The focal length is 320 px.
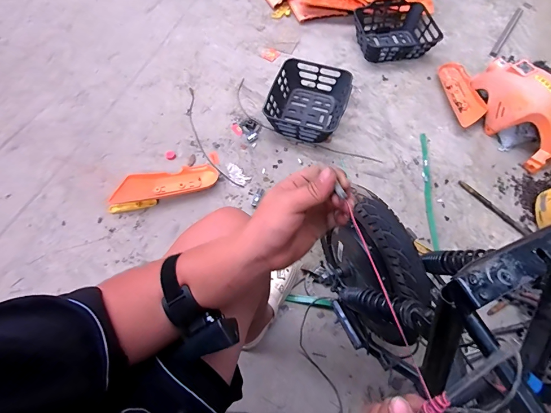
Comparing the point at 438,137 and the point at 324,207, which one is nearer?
the point at 324,207

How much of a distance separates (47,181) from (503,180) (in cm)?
165.9

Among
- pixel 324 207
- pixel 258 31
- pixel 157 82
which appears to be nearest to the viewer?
pixel 324 207

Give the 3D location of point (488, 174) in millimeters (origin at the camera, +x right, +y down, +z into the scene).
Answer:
(793, -119, 1199)

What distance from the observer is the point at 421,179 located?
117.8 centimetres

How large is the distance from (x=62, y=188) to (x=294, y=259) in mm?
1095

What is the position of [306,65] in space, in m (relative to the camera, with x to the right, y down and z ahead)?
(0.129, -0.580, 1.324)

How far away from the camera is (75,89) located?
4.422 ft

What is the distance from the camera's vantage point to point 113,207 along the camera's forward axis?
1.078m

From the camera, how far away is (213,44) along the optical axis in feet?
4.973

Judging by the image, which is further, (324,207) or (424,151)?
(424,151)

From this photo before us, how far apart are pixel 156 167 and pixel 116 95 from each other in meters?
0.443

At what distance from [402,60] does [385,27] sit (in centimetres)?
22.8

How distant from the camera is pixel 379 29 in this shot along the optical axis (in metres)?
1.587

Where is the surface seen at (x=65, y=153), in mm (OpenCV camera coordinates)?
(-786, -198, 1205)

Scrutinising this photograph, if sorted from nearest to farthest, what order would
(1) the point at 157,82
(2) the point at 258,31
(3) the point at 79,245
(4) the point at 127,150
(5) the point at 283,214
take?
(5) the point at 283,214 < (3) the point at 79,245 < (4) the point at 127,150 < (1) the point at 157,82 < (2) the point at 258,31

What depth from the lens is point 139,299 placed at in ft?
1.254

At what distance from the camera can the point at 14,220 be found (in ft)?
3.513

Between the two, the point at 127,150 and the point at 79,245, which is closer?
the point at 79,245

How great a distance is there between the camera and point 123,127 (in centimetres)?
127.7

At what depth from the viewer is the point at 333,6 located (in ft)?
5.204

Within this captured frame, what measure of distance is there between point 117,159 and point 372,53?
45.74 inches

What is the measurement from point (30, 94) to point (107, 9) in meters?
0.643
